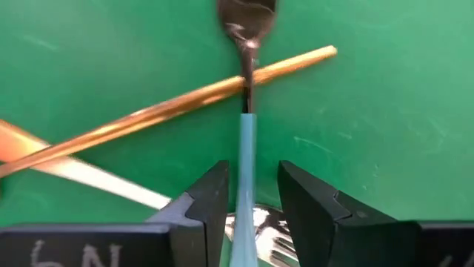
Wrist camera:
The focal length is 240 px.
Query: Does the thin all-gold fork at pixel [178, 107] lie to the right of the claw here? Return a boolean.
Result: false
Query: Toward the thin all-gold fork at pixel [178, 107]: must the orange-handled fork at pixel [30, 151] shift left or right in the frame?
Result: right
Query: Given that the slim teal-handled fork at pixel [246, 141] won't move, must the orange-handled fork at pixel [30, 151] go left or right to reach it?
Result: right
